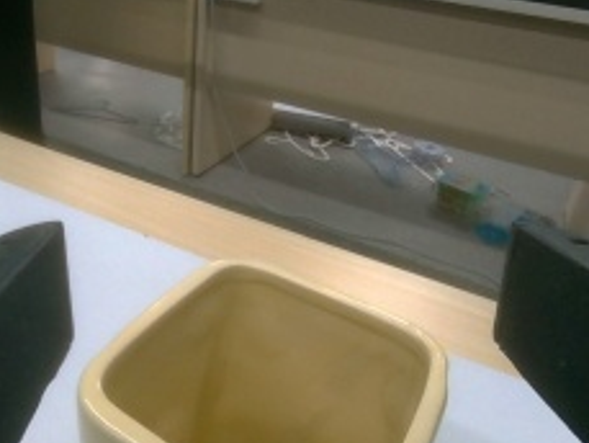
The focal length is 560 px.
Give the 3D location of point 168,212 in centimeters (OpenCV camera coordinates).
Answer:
(-10.2, -0.7, 44.2)

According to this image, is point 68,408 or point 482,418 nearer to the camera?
point 68,408

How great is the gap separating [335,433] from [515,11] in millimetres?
1188

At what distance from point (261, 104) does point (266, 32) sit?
53.4cm

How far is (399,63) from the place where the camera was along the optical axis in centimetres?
139.9

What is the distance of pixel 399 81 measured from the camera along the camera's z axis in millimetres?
1423

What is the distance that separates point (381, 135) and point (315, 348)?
7.068 feet

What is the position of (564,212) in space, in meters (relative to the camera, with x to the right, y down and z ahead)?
(0.845, -0.029, 1.864)

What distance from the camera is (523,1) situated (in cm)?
85.2

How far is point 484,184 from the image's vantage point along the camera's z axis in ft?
6.150

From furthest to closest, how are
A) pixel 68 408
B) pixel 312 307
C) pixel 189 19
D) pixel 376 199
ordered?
1. pixel 376 199
2. pixel 189 19
3. pixel 68 408
4. pixel 312 307

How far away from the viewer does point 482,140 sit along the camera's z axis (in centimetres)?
141.4

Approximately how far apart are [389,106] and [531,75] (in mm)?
330

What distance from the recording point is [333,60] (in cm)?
146.9

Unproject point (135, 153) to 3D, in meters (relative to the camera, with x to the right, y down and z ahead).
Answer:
(-0.567, -0.242, 1.934)

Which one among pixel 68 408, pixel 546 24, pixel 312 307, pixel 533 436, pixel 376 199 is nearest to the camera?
pixel 312 307

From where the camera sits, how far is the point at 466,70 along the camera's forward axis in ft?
4.414

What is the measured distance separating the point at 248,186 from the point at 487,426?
1575 millimetres

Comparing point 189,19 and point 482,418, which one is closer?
point 482,418

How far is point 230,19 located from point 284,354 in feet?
4.830

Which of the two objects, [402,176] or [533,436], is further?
[402,176]

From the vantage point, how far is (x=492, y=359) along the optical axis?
0.341 m

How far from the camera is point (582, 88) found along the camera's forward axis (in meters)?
1.266
